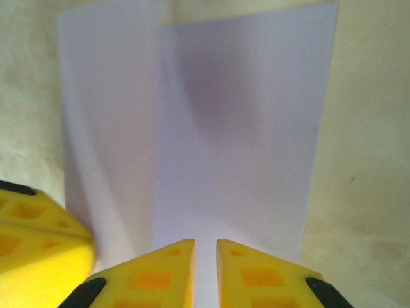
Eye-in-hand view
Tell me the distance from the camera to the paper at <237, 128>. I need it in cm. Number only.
9.6
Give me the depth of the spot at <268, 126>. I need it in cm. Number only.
8.9
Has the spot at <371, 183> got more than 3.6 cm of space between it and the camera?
Yes.
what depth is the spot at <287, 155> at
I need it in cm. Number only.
8.7
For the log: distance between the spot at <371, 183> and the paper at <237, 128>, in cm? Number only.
4.7
